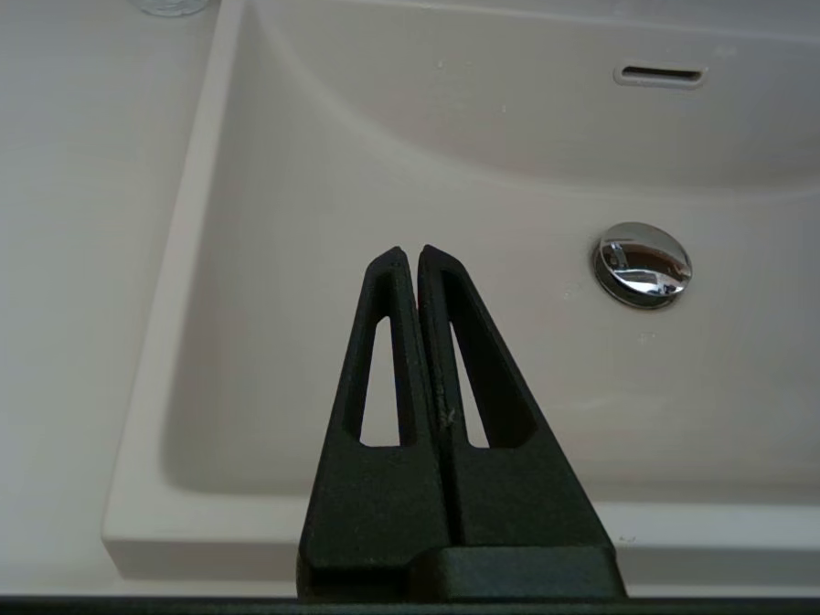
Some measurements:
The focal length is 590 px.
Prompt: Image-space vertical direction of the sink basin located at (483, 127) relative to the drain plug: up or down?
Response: up

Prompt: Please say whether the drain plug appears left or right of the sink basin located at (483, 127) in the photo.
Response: right

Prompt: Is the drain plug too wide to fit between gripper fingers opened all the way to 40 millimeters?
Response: Yes

